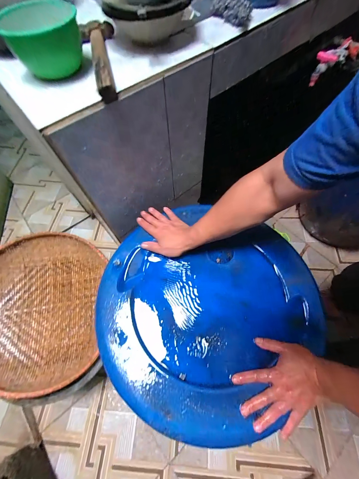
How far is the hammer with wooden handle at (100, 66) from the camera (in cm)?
40.0
